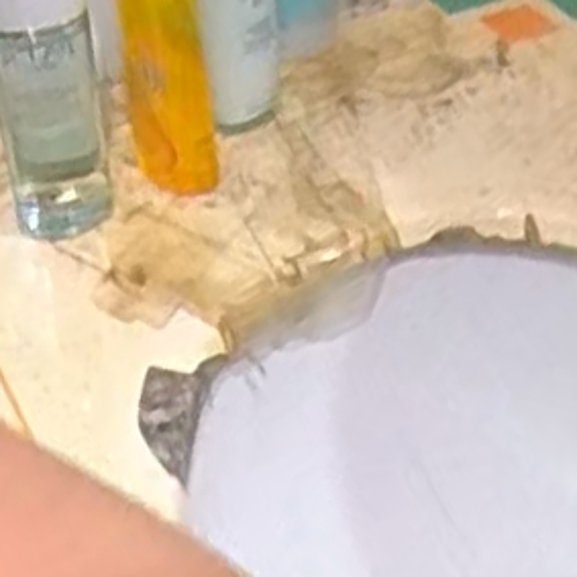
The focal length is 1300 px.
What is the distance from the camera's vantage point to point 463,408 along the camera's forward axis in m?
0.690

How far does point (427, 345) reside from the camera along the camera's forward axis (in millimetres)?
681

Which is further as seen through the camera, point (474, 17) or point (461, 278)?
point (474, 17)

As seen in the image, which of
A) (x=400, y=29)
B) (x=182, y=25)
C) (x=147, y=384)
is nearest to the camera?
(x=147, y=384)

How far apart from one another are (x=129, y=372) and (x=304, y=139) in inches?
7.68

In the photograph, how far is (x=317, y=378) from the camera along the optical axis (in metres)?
0.685

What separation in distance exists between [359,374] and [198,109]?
16.2cm

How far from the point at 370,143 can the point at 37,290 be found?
203 millimetres

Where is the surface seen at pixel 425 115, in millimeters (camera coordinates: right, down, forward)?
(76, -97, 729)

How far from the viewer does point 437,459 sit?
0.698 m

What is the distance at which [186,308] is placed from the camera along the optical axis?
60.7 cm

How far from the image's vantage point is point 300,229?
655mm

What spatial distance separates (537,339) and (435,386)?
5.8cm

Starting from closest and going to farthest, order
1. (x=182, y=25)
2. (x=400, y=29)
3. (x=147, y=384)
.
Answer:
(x=147, y=384) < (x=182, y=25) < (x=400, y=29)

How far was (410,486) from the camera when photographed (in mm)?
701

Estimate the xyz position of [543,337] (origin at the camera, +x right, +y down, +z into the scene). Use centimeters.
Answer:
(12.8, 2.4, 67.1)

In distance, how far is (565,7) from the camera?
0.823m

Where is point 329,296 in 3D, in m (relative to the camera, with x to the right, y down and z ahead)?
(0.020, 0.004, 0.659)

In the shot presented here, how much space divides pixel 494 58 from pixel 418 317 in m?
0.188

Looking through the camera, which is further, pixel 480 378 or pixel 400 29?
pixel 400 29

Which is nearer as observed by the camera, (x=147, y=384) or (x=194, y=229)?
(x=147, y=384)

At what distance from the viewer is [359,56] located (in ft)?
2.545

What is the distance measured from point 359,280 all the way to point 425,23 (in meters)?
0.215
